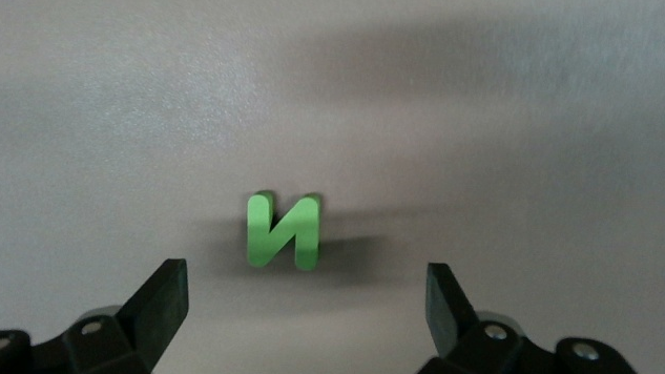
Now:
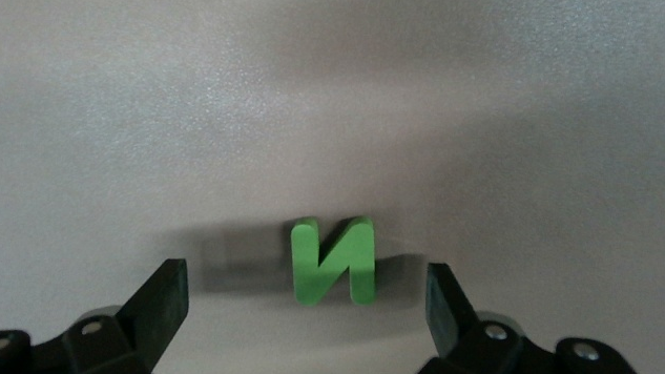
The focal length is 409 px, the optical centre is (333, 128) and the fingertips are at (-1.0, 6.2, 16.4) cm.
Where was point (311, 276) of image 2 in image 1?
[263, 240]
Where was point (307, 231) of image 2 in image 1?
[262, 201]
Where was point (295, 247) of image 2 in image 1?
[251, 213]
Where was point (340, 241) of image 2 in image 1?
[289, 211]
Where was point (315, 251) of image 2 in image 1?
[267, 219]
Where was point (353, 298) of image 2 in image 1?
[297, 263]
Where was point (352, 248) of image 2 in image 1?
[299, 218]
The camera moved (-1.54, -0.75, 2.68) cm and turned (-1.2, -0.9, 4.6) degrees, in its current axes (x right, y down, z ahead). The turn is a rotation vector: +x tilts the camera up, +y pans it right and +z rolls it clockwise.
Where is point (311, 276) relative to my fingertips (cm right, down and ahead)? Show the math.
In image 1: (263, 240)
Lens distortion: small
With the camera's turn undone = (263, 240) rotated by (1.2, 0.9, -4.6) degrees = (279, 236)
Disparity in y = 236 - 276 = -40 px
Pixels from centre = 236 - 128 = 108 px
Depth = (focal length × move down - pixels from centre × move ahead) / disparity = (409 × (-0.75) - 108 × 2.68) / (-40) = (-306.75 - 289.44) / (-40) = -596.19 / (-40) = 14.9 cm
Right of the camera = (x - centre x) × depth / focal length = (311 - 333) × 14.9 / 409 = -0.8 cm
Down from the camera = (y - centre y) × depth / focal length = (276 - 128) × 14.9 / 409 = 5.4 cm
Offset = (right, down, depth) - fingertips = (-0.8, 5.4, 14.9) - (-1.0, 6.2, 16.4) = (0.2, -0.8, -1.5) cm
Would closing now pinch that exact spot? yes
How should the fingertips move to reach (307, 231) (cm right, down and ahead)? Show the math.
In image 1: (262, 201)
Lens distortion: small
With the camera's turn undone = (262, 201) rotated by (1.2, 0.9, -4.6) degrees = (275, 197)
Disparity in y = 197 - 231 = -34 px
Pixels from centre = 197 - 128 = 69 px
Depth = (focal length × move down - pixels from centre × move ahead) / disparity = (409 × (-0.75) - 69 × 2.68) / (-34) = (-306.75 - 184.92) / (-34) = -491.67 / (-34) = 14.5 cm
Right of the camera = (x - centre x) × depth / focal length = (307 - 333) × 14.5 / 409 = -0.9 cm
Down from the camera = (y - centre y) × depth / focal length = (231 - 128) × 14.5 / 409 = 3.7 cm
Offset = (right, down, depth) - fingertips = (-0.9, 3.7, 14.5) - (-1.0, 6.2, 16.4) = (0.1, -2.5, -1.9) cm
Would closing now pinch that exact spot? no
